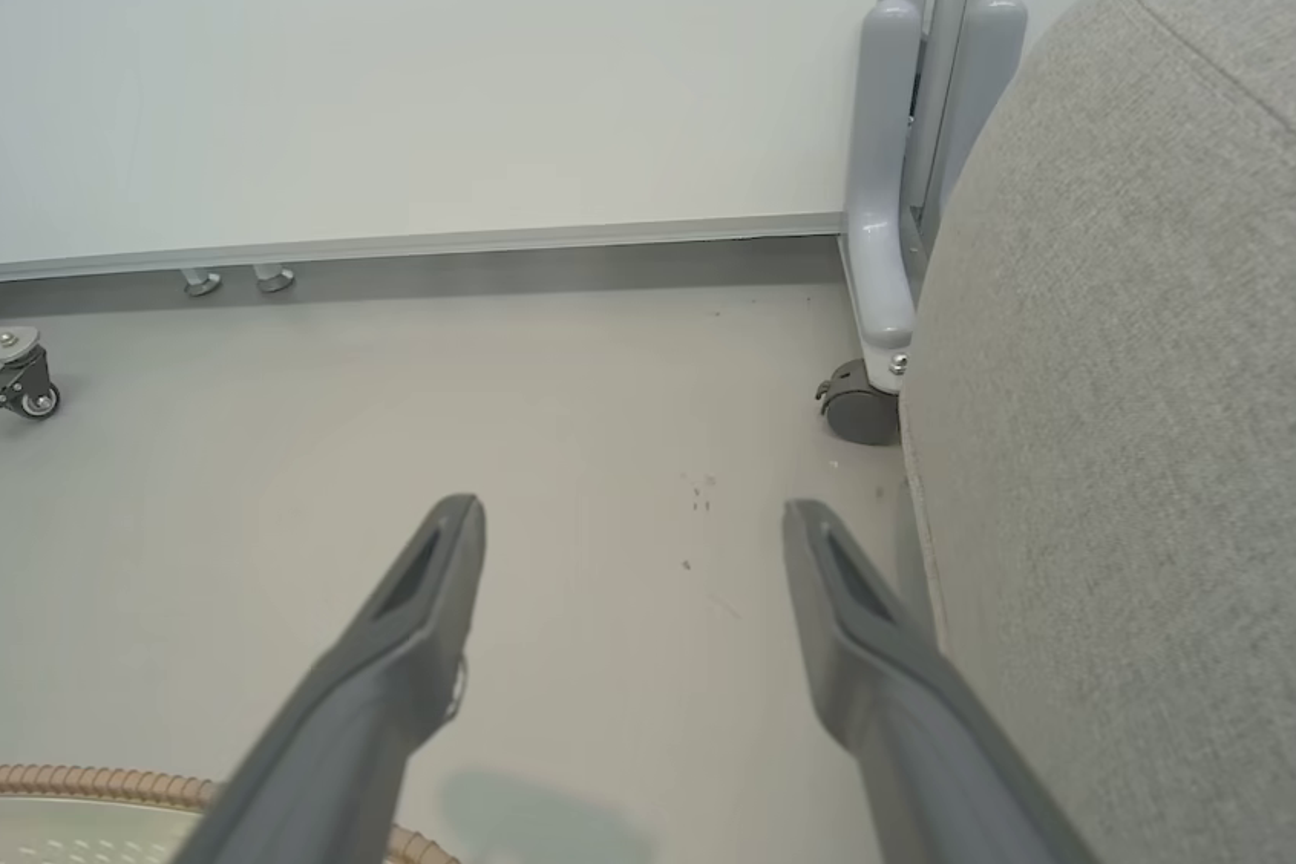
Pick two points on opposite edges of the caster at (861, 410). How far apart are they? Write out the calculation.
Physical size: about 6.3 cm
Opposite edges: (831, 379), (891, 442)
Apparent size = sqrt((891 - 831)^2 + (442 - 379)^2) = 87 px
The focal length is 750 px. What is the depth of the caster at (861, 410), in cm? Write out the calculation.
Distance = focal length * physical size / apparent size = 750 * 6.3 / 87 = 54.3 cm
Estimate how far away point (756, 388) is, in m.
0.605
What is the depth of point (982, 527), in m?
0.264
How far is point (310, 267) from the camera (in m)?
0.817
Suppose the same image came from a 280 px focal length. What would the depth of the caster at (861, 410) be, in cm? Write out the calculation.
Distance = focal length * physical size / apparent size = 280 * 6.3 / 87 = 20.3 cm
